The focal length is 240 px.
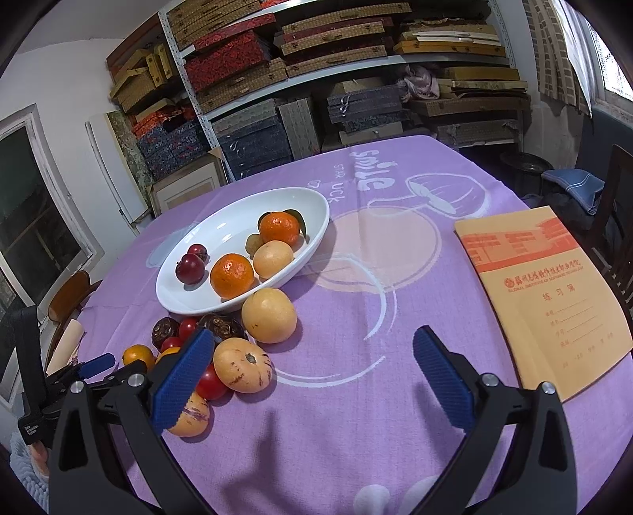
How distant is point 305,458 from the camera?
0.121 m

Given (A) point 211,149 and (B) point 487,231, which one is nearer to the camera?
(B) point 487,231

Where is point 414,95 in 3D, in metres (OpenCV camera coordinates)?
(0.574, -0.927, 1.047)

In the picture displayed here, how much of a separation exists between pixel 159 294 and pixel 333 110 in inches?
48.40

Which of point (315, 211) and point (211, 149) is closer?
point (315, 211)

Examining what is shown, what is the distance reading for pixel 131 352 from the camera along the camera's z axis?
18.5 cm

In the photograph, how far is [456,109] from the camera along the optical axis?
89.0cm

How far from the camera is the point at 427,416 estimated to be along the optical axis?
119 millimetres

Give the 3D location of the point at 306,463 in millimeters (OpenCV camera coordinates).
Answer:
(-4, 131, 117)

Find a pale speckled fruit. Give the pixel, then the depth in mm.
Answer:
(241, 364), 153 mm

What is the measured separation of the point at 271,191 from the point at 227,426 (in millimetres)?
344

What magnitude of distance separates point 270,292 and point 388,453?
14.9 cm

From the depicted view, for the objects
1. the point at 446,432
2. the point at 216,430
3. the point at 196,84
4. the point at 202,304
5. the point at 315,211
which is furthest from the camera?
the point at 196,84

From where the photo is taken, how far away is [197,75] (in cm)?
89.9

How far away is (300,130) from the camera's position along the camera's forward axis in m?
1.220

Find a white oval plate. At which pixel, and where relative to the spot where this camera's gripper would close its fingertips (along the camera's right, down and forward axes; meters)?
[170,292], offset (-0.187, 0.005, 0.148)

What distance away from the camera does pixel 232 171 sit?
1.376 metres

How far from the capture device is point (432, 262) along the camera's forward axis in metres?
0.219

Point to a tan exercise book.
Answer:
[542,292]

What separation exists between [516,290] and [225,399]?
0.264m
